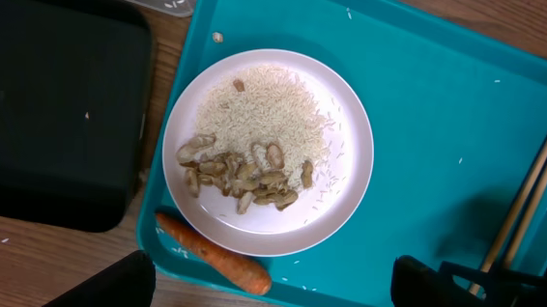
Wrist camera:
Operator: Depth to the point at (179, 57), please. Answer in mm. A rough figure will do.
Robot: Approx. 277mm.
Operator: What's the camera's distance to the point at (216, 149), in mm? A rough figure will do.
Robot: Approx. 282mm.
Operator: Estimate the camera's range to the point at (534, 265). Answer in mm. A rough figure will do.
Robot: Approx. 329mm.
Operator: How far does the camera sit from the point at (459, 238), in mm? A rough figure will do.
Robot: Approx. 328mm.
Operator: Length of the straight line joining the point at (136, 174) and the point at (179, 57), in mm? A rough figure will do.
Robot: Approx. 115mm.
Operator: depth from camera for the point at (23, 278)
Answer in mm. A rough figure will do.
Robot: Approx. 304mm.
